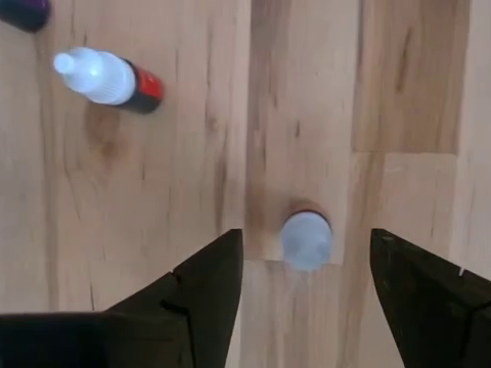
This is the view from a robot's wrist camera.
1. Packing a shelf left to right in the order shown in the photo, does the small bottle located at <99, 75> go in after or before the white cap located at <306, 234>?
before
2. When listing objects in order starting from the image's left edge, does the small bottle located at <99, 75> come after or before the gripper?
before
